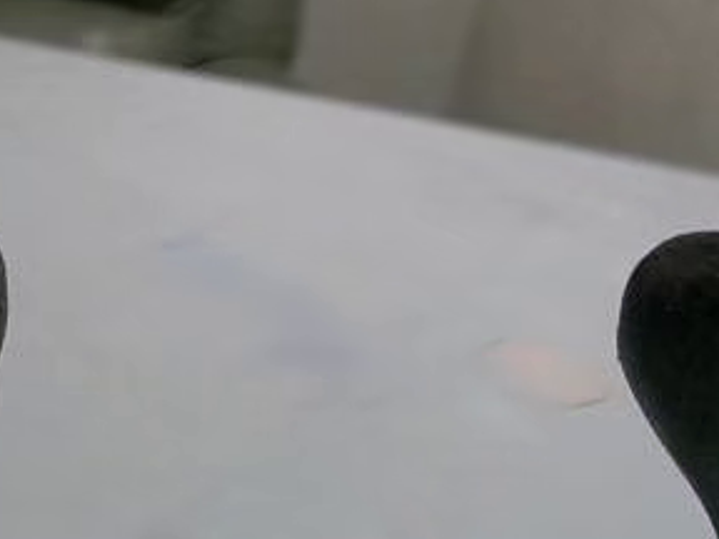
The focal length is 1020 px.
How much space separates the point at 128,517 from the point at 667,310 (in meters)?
0.20

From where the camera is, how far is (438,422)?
36.0 centimetres

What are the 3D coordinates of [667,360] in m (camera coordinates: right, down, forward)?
(0.028, 0.008, 0.098)

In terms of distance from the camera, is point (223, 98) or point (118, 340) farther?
point (223, 98)

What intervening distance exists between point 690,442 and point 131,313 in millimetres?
292

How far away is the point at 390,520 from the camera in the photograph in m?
0.30

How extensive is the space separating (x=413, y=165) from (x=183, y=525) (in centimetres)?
43.3

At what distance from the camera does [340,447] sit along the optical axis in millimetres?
326

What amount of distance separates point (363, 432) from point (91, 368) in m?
0.09

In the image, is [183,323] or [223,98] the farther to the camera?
[223,98]

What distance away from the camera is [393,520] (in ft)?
0.98

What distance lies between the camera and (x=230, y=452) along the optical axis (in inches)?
12.04

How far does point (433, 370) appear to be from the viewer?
39.5 cm

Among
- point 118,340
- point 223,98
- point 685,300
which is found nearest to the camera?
point 685,300

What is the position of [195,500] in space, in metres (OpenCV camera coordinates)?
(-0.045, 0.062, 0.279)

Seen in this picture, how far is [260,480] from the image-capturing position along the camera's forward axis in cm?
29.7

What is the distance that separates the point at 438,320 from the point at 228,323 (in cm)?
10.1

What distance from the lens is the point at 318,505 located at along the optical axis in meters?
0.29

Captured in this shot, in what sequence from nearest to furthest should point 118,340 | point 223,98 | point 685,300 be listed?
point 685,300 < point 118,340 < point 223,98

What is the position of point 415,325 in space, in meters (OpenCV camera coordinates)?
(0.023, 0.023, 0.430)

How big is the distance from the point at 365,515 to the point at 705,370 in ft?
0.71

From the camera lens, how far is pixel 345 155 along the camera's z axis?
660 mm
